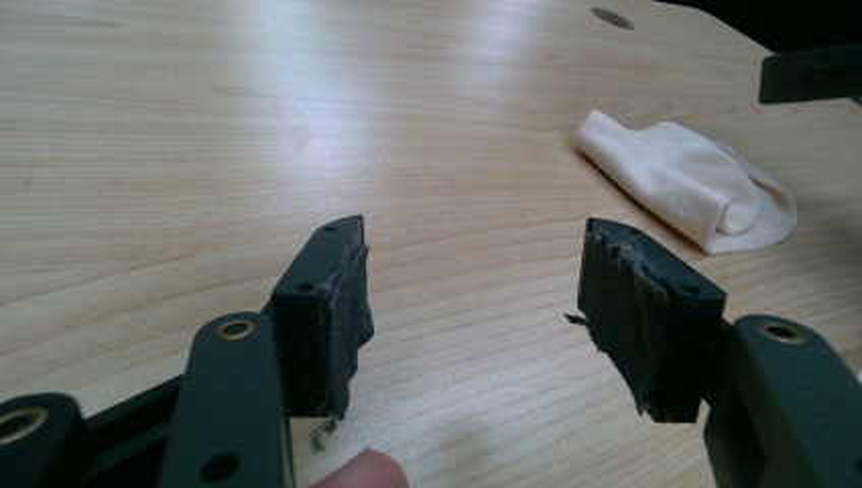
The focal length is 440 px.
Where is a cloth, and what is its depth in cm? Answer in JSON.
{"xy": [690, 177], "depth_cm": 22.1}
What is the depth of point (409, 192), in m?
0.179
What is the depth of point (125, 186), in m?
0.143
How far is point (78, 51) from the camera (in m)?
0.182
